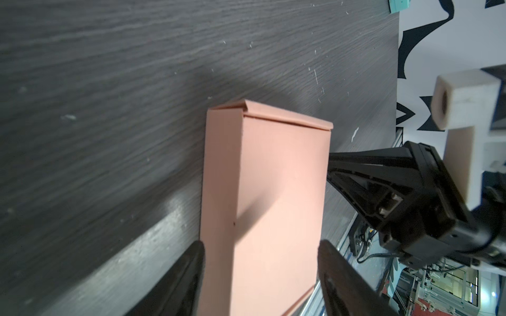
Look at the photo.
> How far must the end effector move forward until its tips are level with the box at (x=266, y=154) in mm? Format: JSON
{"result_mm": 33}
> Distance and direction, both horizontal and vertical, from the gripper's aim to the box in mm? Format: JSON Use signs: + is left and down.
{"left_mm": -5, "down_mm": -38}
